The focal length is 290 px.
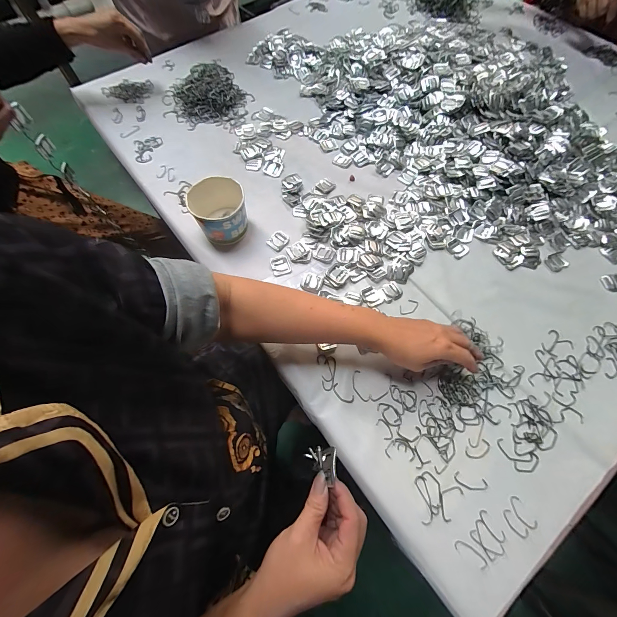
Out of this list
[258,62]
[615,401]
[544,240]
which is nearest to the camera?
[615,401]

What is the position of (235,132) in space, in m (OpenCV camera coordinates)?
(-0.158, -0.383, 0.641)

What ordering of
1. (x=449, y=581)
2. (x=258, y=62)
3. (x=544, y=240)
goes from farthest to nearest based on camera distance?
(x=258, y=62)
(x=544, y=240)
(x=449, y=581)

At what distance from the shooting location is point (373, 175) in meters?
0.596

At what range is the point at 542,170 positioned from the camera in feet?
1.833

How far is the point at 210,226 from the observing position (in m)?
0.471

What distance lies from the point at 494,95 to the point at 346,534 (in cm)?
77.8

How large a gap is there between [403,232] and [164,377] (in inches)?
17.45

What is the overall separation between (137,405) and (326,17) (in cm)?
112.3

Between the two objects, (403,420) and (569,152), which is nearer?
(403,420)

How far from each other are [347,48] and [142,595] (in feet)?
3.417

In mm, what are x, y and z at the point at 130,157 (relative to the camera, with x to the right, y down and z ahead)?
(-364, -308, 601)

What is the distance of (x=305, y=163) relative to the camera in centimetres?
60.1

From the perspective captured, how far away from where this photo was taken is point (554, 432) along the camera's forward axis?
15.64 inches

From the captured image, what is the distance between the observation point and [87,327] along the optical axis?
0.204 meters

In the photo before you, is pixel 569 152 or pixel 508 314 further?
pixel 569 152

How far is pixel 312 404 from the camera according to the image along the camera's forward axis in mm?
416

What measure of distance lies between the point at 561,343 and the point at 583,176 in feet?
1.158

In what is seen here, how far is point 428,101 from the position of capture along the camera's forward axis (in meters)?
0.621

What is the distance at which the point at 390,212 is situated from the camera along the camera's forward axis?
0.549 meters

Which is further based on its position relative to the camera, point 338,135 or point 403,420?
point 338,135

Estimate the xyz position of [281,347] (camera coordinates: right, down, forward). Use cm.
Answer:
(-4.1, 5.9, 44.5)

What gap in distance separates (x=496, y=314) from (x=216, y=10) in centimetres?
110.3
